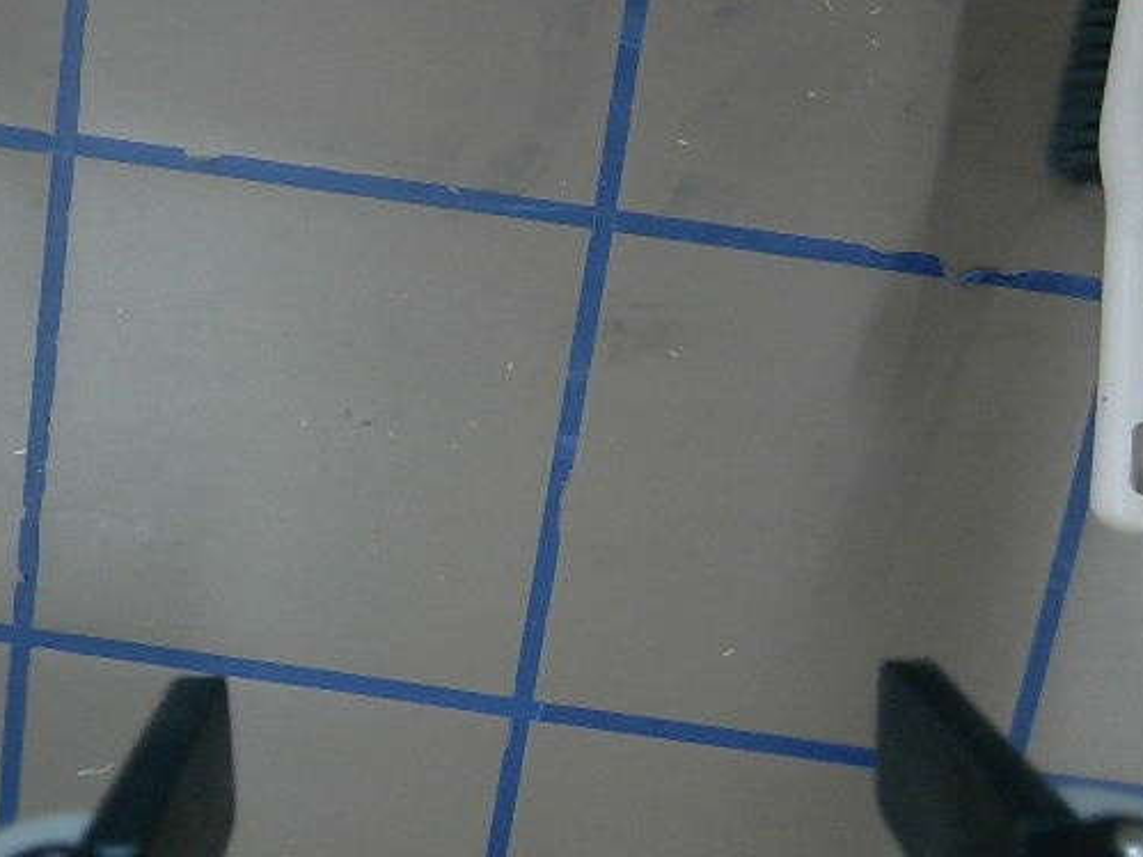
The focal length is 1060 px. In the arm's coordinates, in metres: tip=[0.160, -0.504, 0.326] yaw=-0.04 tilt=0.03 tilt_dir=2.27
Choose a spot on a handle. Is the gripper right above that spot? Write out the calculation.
Handle: at (1132, 415)
Where the gripper would land: (512, 375)
Offset right in the picture ≈ 0.233 m
Offset up in the picture ≈ -0.009 m
Picture right, in the arm's axes = (cos(yaw), sin(yaw)) = (cos(-0.04), sin(-0.04)) = (0.999, -0.040)
Picture up, in the arm's axes = (-sin(yaw), cos(yaw)) = (0.040, 0.999)
Move = offset right · picture right + offset up · picture up = 0.233 · (0.999, -0.040) + (-0.009) · (0.040, 0.999) = (0.232, -0.018) m
New position = tip + move = (0.160, -0.504) + (0.232, -0.018) = (0.392, -0.522) m
Distance to move = √(0.232² + (-0.018)²) = 0.233 m
Lined up (within 0.02 m)? 0.233 ≥ 0.02, so no
